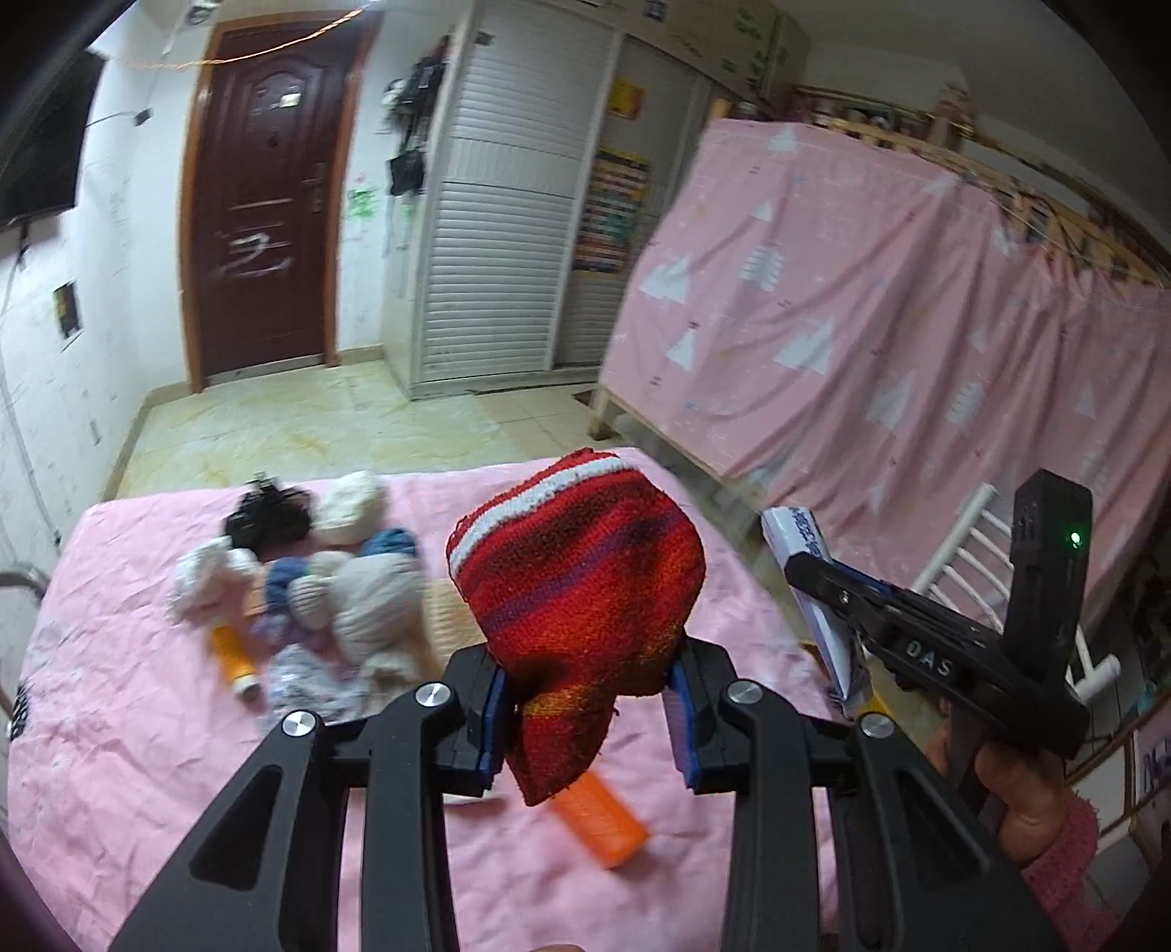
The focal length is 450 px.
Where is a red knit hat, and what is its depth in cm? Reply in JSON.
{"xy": [579, 570], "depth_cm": 9.5}
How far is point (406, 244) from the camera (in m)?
1.647
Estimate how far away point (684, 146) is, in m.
1.838
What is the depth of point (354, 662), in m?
0.197
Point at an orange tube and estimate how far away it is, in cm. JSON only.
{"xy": [591, 811], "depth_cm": 16.1}
